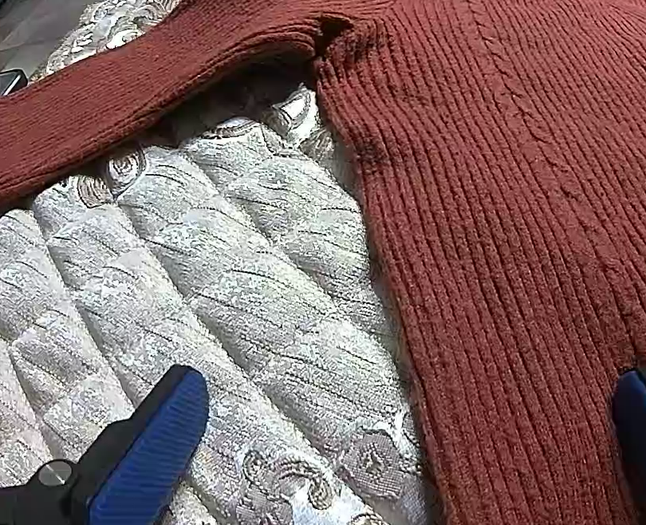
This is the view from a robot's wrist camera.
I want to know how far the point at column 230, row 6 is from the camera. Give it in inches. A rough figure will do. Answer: 8
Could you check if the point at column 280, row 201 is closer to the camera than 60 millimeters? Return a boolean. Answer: False
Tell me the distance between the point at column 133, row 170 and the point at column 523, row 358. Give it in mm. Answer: 143
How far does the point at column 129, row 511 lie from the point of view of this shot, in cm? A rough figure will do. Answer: 8
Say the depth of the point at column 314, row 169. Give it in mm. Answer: 159
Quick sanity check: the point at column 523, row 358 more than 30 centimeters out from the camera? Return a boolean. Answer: False
